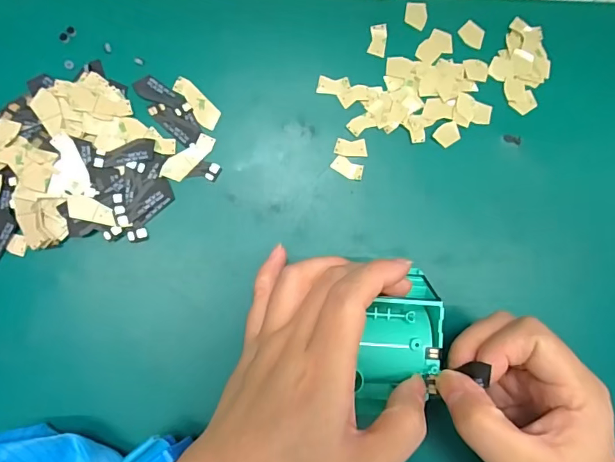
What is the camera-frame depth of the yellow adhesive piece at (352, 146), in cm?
28.9
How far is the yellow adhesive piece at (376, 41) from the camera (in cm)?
29.5
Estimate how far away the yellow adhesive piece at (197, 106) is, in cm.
28.5
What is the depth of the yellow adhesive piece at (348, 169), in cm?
28.6
